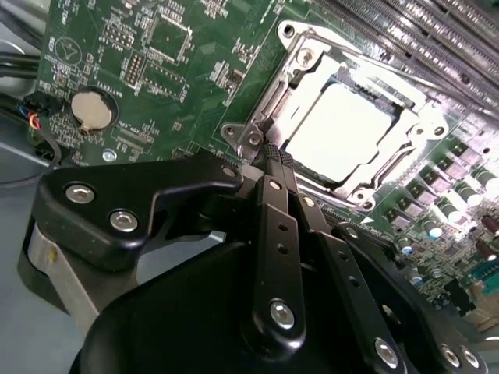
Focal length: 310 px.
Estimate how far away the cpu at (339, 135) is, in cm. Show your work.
Physical span ≈ 4.4 cm
Edge pixels: (315, 171), (365, 99)
Span in pixels = √((365 - 315)² + (171 - 99)²) = 88 px
Depth = focal length · physical span / span in pixels = 310 · 4.4 / 88 = 15.5 cm
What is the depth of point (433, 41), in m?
0.136
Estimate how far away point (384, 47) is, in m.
0.138
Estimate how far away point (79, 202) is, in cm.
7.0
